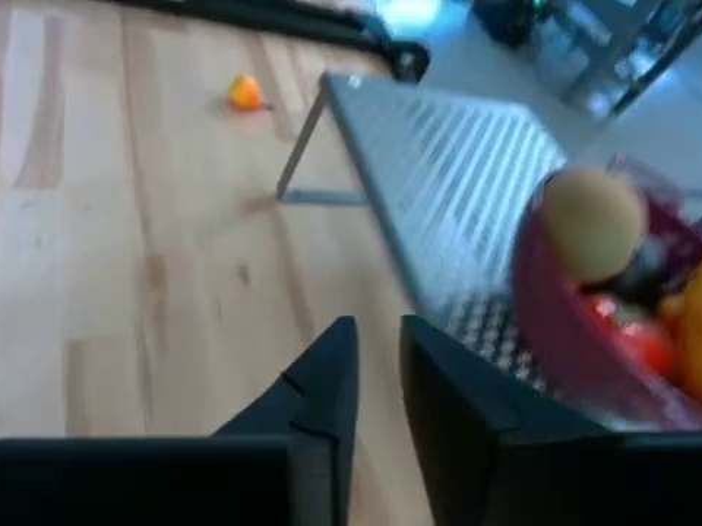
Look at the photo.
Distance between pixel (28, 364) and pixel (187, 240) please
Use cm. 14.2 centimeters
How much is the distance from pixel (536, 276) to pixel (376, 449) in cm? 19.2 centimeters
What's the z-distance of pixel (490, 338) from the camera in cm? 26.3 centimeters
So is pixel (9, 212) further from the camera than 50 centimeters, would you say? Reply YES or NO. NO
